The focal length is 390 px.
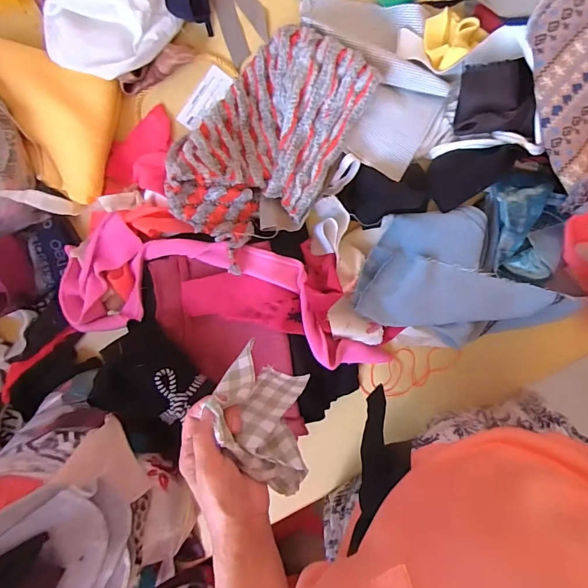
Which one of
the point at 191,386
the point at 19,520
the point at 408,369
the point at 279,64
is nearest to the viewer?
the point at 19,520

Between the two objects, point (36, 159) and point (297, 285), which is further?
point (36, 159)

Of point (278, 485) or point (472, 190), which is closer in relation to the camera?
point (278, 485)

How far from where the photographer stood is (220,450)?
1.150 ft

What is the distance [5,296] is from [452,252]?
0.59 m

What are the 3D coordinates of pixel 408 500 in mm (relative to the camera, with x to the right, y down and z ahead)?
(90, 158, 306)

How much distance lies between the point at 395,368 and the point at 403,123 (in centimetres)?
33.4

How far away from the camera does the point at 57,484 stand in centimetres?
41.0

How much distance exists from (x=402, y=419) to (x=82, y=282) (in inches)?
19.56

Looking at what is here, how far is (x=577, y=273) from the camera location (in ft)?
1.53

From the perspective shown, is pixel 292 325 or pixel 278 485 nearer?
pixel 278 485

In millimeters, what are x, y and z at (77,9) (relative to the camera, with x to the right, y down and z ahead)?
(-263, -350, 479)

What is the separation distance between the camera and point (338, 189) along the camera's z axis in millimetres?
487

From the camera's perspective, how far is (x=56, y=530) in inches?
15.10

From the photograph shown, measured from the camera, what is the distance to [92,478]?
1.391 feet

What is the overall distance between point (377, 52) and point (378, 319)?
32.1 cm

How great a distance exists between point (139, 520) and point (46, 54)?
0.57m

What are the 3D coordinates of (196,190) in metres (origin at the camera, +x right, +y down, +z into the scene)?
(-0.109, -0.119, 0.448)

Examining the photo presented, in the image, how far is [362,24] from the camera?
0.46m

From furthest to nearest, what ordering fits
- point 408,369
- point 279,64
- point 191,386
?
1. point 408,369
2. point 191,386
3. point 279,64

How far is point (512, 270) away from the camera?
480 mm

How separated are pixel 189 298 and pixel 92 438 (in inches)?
7.21

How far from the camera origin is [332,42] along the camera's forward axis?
1.372 feet
